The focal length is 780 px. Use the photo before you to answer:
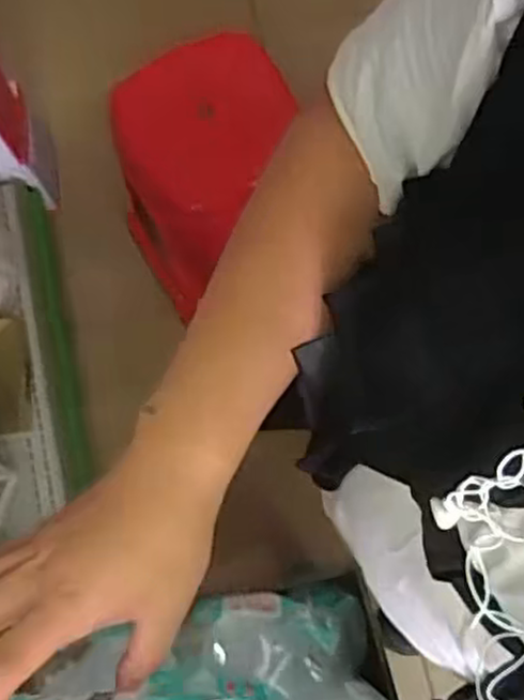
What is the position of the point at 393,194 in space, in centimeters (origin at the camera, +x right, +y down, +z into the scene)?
(7.1, -8.4, 42.5)

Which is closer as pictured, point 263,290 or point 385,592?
point 263,290

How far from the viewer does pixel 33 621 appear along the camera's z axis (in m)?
0.36

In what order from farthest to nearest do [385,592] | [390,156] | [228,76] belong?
1. [228,76]
2. [385,592]
3. [390,156]

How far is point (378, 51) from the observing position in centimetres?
37.1

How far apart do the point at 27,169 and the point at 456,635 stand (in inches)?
60.26

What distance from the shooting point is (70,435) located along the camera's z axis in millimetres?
1626

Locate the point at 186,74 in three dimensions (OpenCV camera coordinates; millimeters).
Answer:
(-120, -449, 1340)

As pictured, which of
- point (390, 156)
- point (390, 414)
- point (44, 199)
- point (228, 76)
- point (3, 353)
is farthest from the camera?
point (44, 199)

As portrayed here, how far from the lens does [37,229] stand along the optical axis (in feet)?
5.77

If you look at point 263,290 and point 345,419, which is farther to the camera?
point 263,290

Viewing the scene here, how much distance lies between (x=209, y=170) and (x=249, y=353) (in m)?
1.01

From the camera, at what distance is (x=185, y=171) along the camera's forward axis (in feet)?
4.47

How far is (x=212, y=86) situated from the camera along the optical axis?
135.2 centimetres

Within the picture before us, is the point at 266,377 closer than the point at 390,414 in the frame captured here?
No

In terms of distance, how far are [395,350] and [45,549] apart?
202mm

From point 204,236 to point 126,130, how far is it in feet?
0.75

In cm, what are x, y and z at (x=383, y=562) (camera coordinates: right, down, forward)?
(7.8, 13.7, 48.9)

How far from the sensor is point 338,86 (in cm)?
41.9

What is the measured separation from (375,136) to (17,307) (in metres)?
1.35

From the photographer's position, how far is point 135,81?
132.6 cm

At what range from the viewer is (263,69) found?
4.532 ft

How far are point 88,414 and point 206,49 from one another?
29.76 inches
